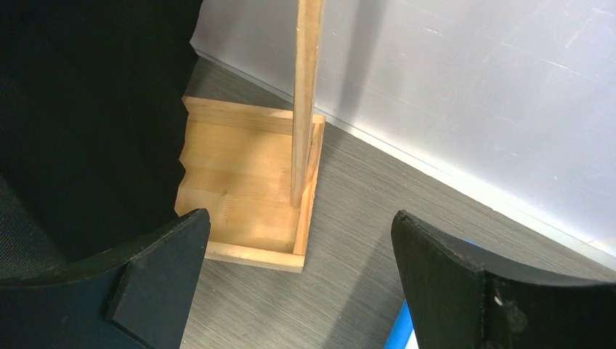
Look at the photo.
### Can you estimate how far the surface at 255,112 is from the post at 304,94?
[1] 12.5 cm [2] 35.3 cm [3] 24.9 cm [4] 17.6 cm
3

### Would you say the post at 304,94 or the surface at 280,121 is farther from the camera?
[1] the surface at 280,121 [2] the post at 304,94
1

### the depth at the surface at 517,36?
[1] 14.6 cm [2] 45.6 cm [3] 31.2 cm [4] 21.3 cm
3

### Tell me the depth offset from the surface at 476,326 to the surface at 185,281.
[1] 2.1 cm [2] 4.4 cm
2

